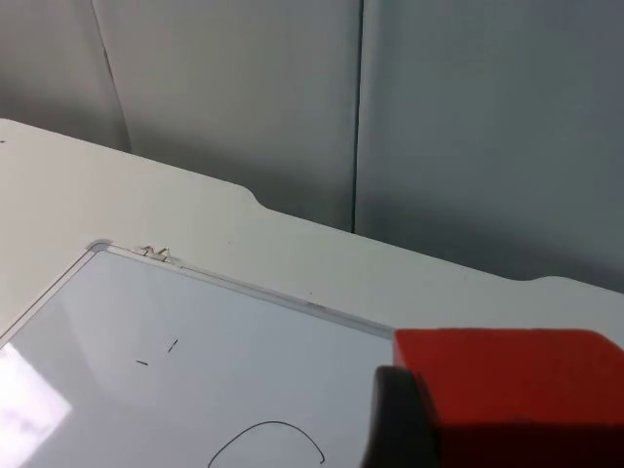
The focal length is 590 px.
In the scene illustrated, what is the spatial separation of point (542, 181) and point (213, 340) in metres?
0.40

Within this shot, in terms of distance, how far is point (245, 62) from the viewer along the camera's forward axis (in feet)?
2.43

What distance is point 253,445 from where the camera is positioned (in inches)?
21.05

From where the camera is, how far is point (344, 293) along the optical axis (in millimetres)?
680

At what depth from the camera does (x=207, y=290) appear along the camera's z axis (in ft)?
2.22

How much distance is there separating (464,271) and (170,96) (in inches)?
18.50

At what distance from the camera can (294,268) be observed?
0.71m

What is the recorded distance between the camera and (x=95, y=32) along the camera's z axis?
82.0 cm

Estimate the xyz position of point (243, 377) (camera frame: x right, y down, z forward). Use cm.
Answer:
(-6.7, 12.5, 58.7)

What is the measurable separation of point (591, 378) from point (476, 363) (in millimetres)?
22

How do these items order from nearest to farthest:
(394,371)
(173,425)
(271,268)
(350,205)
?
(394,371)
(173,425)
(271,268)
(350,205)

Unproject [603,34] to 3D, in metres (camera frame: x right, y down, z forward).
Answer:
(0.262, -0.195, 0.538)

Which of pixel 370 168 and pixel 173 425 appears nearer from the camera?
pixel 173 425

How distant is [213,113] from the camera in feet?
2.70

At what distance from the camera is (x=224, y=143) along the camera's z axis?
0.85 metres

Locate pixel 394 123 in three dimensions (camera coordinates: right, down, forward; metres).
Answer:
(0.097, -0.150, 0.697)

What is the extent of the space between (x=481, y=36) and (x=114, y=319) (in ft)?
1.57

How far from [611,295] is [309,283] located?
1.122 feet

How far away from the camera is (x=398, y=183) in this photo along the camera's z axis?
29.64 inches

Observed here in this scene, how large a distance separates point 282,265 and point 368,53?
0.26m

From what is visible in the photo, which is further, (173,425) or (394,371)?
(173,425)

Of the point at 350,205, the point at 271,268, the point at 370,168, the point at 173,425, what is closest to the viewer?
the point at 173,425

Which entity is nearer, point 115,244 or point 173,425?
point 173,425
